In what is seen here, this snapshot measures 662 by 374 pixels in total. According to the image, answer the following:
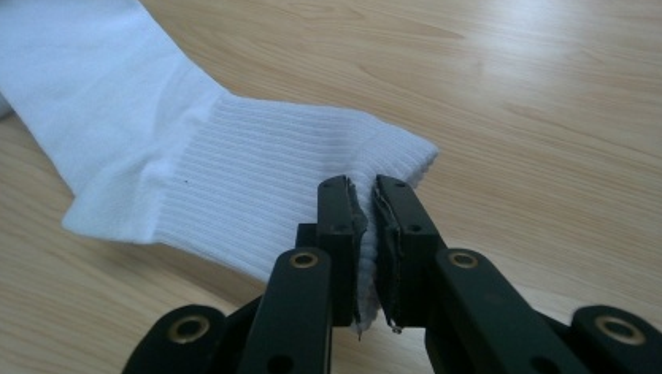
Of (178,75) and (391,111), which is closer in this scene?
(178,75)

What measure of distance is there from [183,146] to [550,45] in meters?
0.235

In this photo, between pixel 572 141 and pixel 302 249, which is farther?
pixel 572 141

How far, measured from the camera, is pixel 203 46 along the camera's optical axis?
247mm

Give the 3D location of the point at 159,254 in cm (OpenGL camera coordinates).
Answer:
(-8.5, -3.4, -17.1)

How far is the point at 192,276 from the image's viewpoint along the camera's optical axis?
0.165 meters

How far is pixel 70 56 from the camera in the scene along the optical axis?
0.586 ft

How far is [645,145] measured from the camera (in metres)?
0.184

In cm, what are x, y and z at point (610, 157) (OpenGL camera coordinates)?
(14.8, 1.6, -18.2)

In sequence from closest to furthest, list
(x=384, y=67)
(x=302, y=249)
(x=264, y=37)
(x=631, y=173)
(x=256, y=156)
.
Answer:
(x=302, y=249) → (x=256, y=156) → (x=631, y=173) → (x=384, y=67) → (x=264, y=37)

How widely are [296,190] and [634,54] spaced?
0.790ft

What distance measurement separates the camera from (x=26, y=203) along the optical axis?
0.625ft

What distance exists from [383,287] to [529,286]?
10.5cm

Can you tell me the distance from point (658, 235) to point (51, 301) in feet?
0.942

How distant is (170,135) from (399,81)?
0.455 feet

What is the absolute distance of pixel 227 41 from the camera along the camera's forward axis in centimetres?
24.8

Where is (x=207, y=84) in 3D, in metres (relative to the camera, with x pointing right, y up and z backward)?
(-0.060, 0.050, -0.166)

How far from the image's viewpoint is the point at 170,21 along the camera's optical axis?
263 millimetres

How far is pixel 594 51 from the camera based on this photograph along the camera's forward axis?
220 millimetres

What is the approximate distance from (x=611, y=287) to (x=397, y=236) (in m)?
0.136

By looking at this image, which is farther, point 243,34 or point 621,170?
point 243,34

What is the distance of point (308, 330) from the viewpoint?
0.173ft

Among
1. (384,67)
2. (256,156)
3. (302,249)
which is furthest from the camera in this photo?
(384,67)
